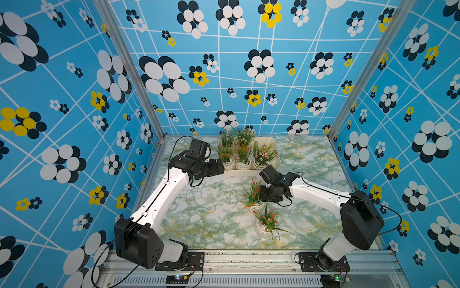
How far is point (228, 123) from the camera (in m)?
1.194
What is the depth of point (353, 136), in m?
1.034
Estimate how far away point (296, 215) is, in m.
0.884
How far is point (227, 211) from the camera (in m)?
0.897
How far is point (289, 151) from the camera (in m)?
1.142
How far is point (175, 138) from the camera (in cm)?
121.7
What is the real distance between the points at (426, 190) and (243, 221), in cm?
72.3
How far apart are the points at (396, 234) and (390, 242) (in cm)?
7.1
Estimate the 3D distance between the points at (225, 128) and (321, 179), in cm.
68.9
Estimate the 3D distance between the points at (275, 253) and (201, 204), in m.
0.419
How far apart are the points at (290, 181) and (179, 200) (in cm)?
61.0
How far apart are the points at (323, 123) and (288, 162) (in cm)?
38.5
